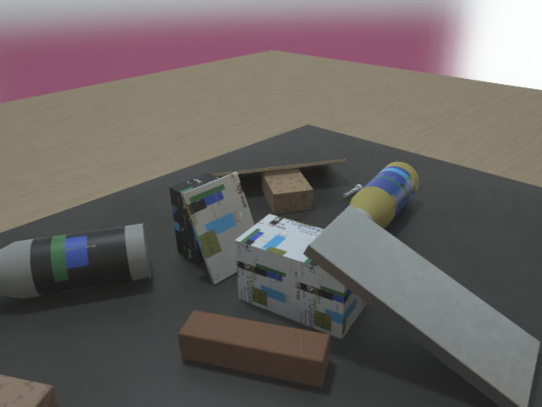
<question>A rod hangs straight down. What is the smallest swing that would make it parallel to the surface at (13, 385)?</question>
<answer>90 deg</answer>
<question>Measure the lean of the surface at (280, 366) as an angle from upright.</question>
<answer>0 deg</answer>
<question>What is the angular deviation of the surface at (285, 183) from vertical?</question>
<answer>90 deg</answer>
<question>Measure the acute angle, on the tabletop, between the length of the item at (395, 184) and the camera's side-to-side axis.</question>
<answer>57 deg</answer>
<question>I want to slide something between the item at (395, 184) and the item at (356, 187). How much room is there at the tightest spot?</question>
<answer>2 centimetres</answer>
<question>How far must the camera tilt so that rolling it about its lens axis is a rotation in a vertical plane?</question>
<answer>27 deg</answer>
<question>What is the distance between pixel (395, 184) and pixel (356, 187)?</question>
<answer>8 centimetres</answer>
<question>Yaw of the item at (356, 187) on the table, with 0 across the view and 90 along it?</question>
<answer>43 deg</answer>
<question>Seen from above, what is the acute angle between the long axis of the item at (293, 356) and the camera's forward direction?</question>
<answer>73 deg</answer>
